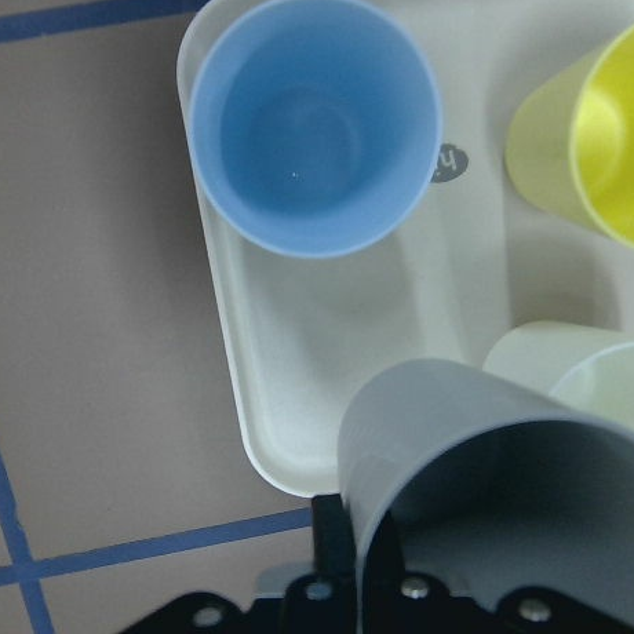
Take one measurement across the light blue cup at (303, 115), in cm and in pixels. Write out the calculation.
True span: about 9.9 cm
Opposite edges: (222, 34), (405, 217)
Apparent span = sqrt((405 - 222)^2 + (217 - 34)^2) = 259 px
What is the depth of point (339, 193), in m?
0.289
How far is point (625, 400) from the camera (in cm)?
28.3
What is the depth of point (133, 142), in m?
0.289
